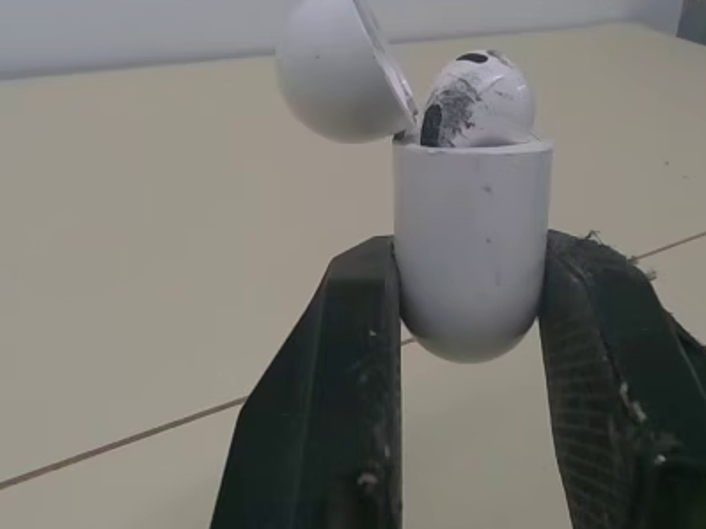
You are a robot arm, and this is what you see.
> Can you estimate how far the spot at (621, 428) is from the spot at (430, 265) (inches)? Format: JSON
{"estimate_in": 1.1}
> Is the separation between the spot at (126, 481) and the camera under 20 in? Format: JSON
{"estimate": true}
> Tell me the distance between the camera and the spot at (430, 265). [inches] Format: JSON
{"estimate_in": 3.2}
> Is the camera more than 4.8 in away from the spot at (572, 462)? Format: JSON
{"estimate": false}
